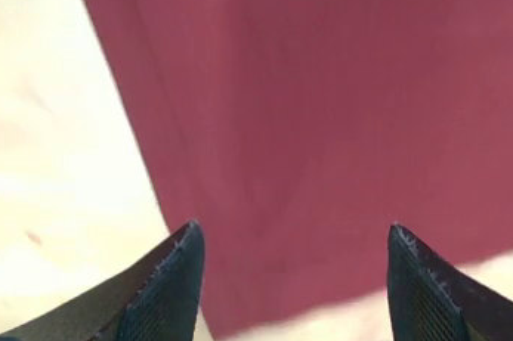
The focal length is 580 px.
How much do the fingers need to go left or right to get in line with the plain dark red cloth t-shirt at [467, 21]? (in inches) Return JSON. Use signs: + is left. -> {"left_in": -3.4}
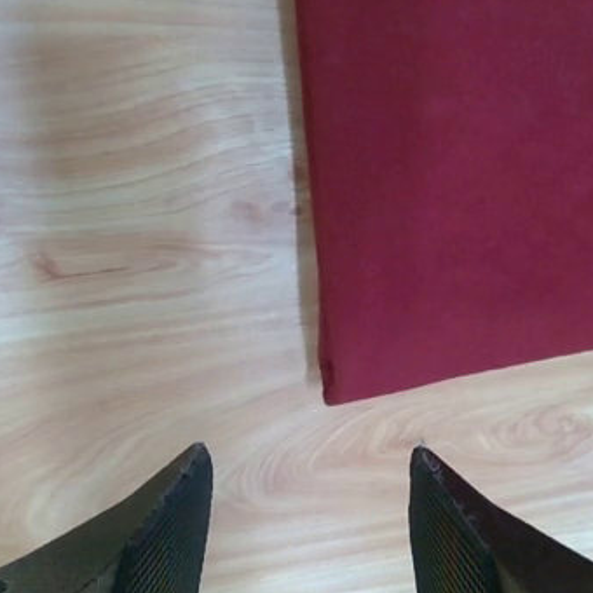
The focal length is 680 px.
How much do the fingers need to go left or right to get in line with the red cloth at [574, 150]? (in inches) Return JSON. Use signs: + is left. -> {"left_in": -3.5}
